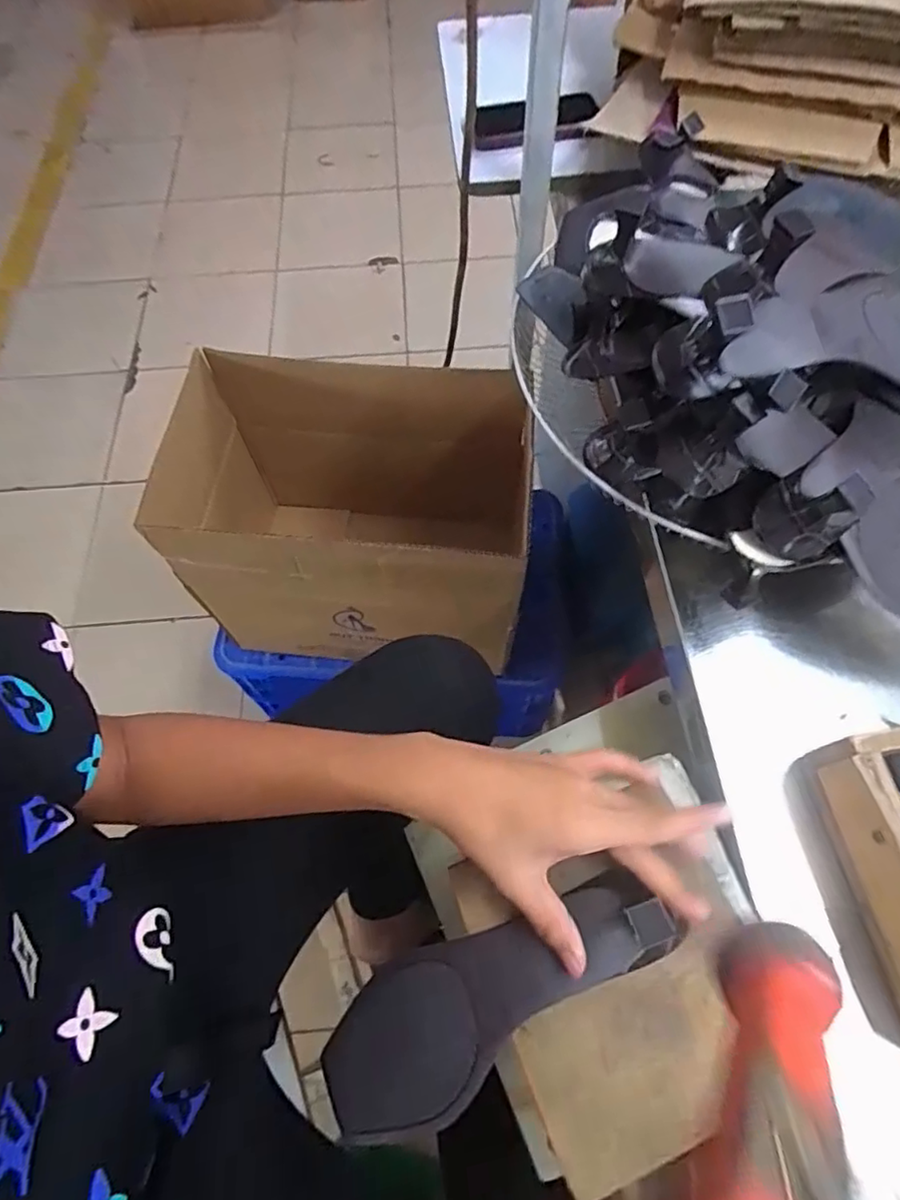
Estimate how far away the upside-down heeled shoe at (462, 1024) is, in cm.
36.1
